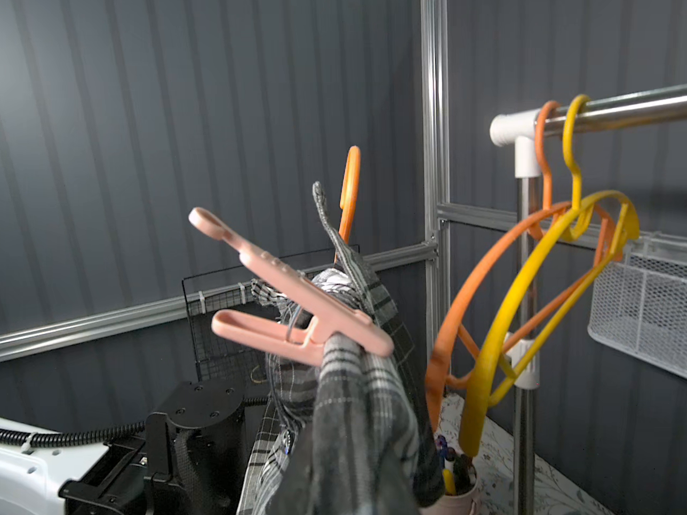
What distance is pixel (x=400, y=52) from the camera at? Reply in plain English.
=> Pixel (x=400, y=52) is at a depth of 0.778 m.
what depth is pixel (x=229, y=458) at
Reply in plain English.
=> Measured from the camera, pixel (x=229, y=458) is 0.271 m away.
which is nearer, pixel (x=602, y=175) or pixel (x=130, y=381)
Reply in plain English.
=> Depth-wise, of pixel (x=602, y=175) and pixel (x=130, y=381), the nearer is pixel (x=602, y=175).
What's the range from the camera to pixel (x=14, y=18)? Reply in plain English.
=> Pixel (x=14, y=18) appears at a camera distance of 0.511 m.
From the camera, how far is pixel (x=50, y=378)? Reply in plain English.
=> Pixel (x=50, y=378) appears at a camera distance of 0.622 m.
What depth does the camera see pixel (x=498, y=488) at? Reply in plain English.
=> The camera is separated from pixel (x=498, y=488) by 0.692 m.
